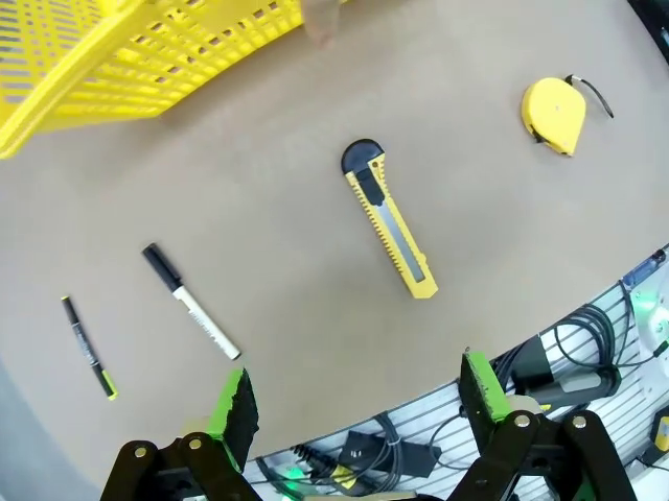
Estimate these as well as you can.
Measured from the camera, the spot at pixel 77,407 is 39.4 centimetres away.
Depth-wise, the spot at pixel 66,311 exceeds the spot at pixel 453,206 by 5.1 centimetres.
From the lens, the spot at pixel 561,239 is about 30.9 centimetres away.
Out of the spot at pixel 627,82 and the spot at pixel 97,373, the one further from the camera is the spot at pixel 97,373.
The direct distance between the spot at pixel 66,311 and the spot at pixel 627,82 works out to 66.4 centimetres.
